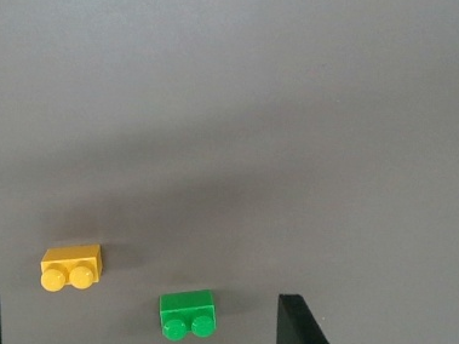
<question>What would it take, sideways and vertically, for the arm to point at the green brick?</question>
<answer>right: 2.6cm / down: 18.5cm</answer>
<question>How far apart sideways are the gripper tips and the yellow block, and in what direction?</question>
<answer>left: 9.5cm</answer>
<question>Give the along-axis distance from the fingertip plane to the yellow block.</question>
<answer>about 34.7cm</answer>
